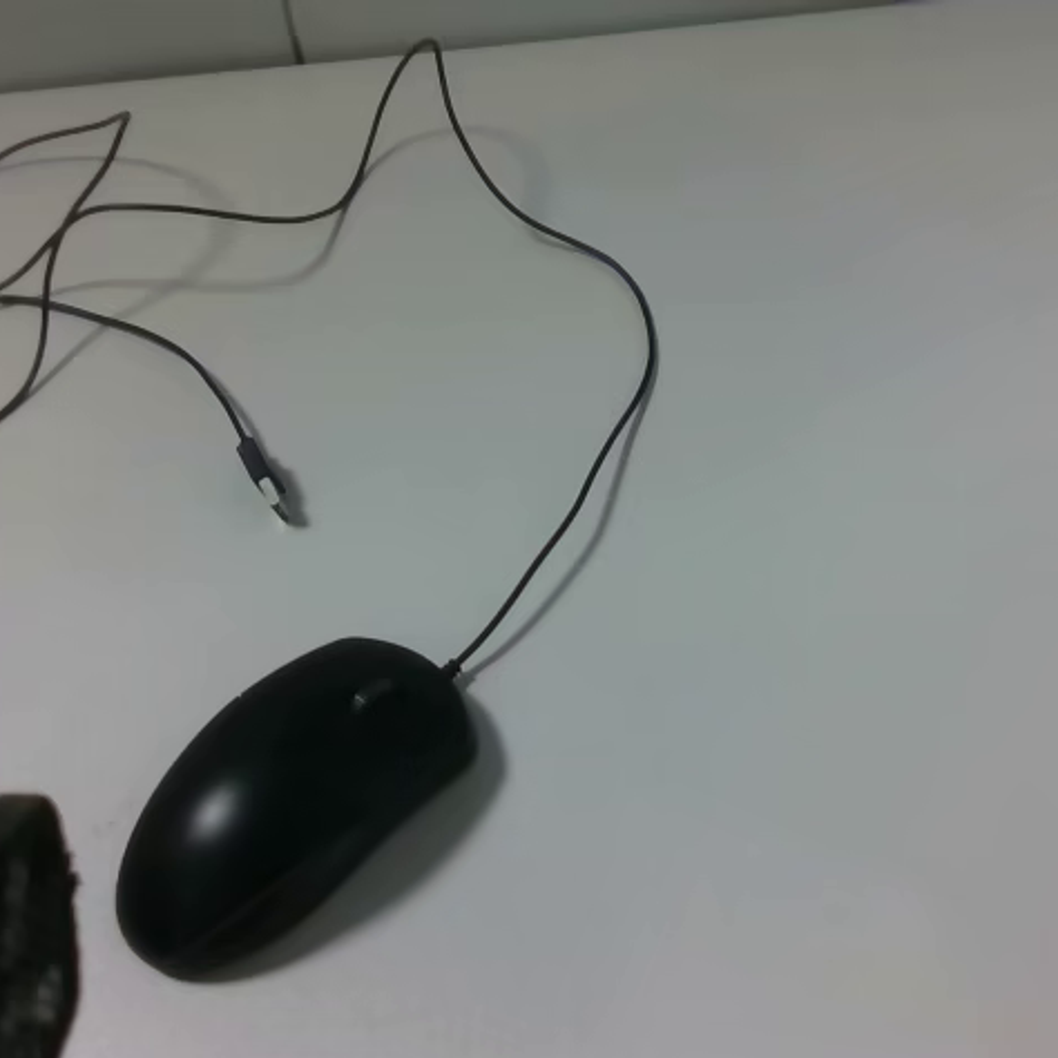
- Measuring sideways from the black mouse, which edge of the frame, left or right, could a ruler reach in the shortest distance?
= left
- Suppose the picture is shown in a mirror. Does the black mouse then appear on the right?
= yes
